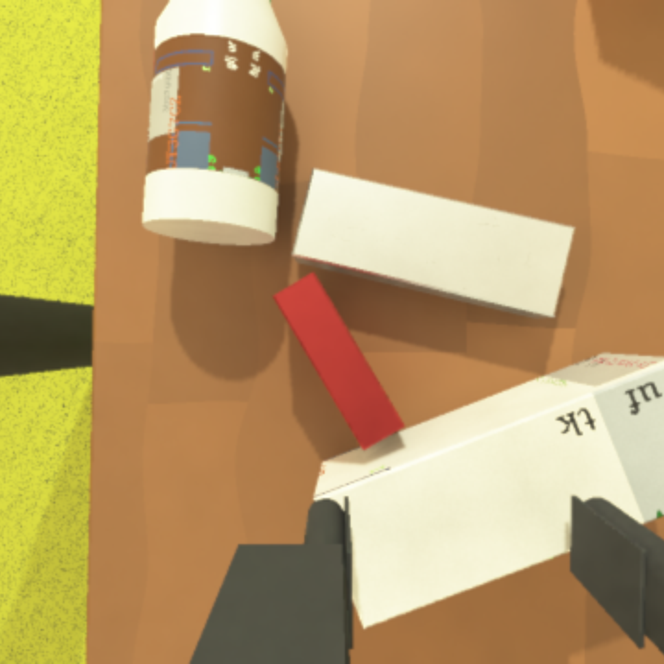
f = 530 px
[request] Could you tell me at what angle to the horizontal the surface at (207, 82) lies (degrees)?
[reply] Around 6 degrees
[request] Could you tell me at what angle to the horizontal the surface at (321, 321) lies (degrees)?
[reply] Around 0 degrees
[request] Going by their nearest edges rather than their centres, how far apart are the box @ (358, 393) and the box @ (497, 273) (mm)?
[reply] Around 5 mm
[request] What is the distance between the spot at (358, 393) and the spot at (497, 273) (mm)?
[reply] Around 63 mm
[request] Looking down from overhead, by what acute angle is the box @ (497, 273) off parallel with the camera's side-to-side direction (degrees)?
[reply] Around 13 degrees
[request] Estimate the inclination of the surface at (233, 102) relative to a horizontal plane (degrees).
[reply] Around 27 degrees
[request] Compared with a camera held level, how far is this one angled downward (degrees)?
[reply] Around 88 degrees
